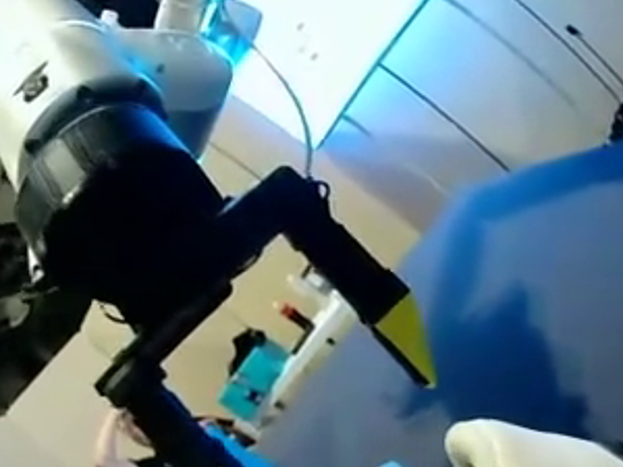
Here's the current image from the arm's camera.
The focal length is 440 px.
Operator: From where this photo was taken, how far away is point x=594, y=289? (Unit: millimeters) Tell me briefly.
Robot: Looks like 280 mm.
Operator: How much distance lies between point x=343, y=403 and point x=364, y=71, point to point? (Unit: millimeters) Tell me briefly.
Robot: I'd say 1339 mm.
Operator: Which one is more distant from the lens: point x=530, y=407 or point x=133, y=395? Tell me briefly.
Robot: It's point x=530, y=407.
